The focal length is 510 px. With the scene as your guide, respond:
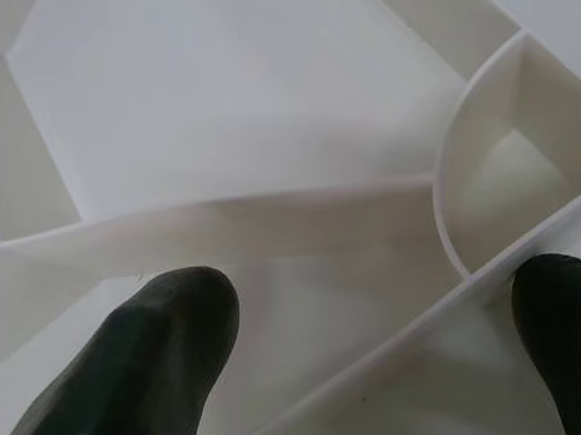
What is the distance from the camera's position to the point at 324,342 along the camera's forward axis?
10.7 centimetres

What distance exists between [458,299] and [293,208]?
0.140 ft

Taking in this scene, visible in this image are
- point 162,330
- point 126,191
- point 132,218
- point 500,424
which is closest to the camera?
point 162,330

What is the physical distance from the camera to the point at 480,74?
9.9cm

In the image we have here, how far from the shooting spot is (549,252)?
96 millimetres

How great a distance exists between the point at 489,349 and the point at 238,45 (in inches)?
4.69

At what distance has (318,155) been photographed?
0.447 ft

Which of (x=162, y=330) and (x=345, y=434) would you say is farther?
(x=345, y=434)

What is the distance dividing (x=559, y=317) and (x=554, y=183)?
4.1 centimetres

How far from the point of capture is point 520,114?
0.111 meters

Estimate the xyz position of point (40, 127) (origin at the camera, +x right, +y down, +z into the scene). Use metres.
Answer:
(-0.091, -0.033, 0.196)

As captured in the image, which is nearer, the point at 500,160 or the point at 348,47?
the point at 500,160

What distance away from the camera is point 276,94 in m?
0.151

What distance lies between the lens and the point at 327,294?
116 millimetres

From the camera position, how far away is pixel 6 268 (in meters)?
0.132

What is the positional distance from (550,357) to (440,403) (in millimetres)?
26

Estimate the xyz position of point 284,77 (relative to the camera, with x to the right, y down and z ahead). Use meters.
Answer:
(-0.001, -0.041, 0.152)

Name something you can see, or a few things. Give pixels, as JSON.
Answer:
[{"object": "curved socket wall", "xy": [458, 198]}]
